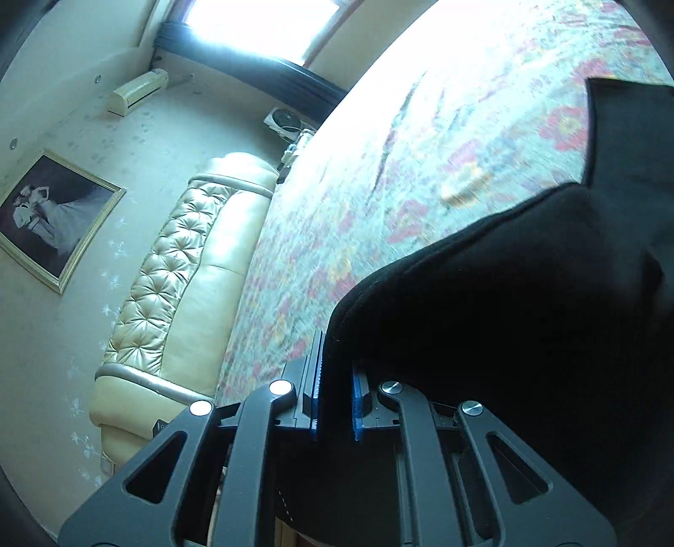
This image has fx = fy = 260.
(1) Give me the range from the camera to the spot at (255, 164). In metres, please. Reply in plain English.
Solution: The estimated depth of the spot at (255, 164) from the camera is 1.62m.
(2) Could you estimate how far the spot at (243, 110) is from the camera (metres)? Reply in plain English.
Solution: The z-distance from the camera to the spot at (243, 110) is 2.31m.
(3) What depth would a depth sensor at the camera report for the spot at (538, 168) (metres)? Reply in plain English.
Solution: The spot at (538, 168) lies at roughly 0.18m from the camera.
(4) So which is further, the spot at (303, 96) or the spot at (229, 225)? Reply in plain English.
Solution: When the spot at (303, 96) and the spot at (229, 225) are compared by camera distance, the farther is the spot at (303, 96).
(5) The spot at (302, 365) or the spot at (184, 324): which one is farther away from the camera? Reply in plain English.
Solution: Between the spot at (302, 365) and the spot at (184, 324), the one lying at greater depth is the spot at (184, 324).
